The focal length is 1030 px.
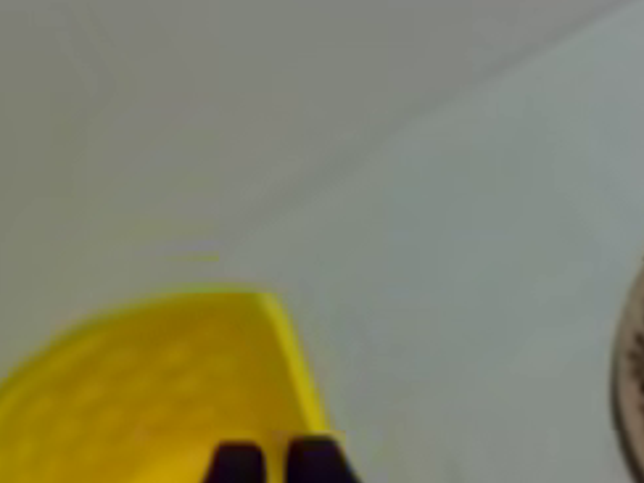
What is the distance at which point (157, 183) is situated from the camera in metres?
0.694

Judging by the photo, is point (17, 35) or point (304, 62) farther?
point (304, 62)

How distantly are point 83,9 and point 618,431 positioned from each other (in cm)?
40.4

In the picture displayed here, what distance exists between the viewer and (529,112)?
2.396 ft

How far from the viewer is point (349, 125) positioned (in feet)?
2.420

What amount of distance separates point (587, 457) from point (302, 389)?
0.563 ft

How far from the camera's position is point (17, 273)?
681 mm

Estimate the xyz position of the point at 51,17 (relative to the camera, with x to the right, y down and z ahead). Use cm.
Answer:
(-16.6, -14.0, 60.8)

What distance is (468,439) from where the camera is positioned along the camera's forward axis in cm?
55.9

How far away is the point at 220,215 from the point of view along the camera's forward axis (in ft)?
2.384

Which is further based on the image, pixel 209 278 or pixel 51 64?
pixel 209 278

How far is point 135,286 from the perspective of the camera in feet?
2.380

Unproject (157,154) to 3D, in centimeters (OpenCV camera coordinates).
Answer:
(-11.1, -5.9, 68.3)

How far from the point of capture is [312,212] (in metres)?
0.731

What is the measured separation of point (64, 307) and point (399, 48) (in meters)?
0.301

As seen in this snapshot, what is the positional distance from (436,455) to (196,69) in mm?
294

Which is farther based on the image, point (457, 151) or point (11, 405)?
point (457, 151)

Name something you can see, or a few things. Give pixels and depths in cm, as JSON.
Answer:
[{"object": "yellow basket", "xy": [62, 481], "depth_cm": 56.9}]
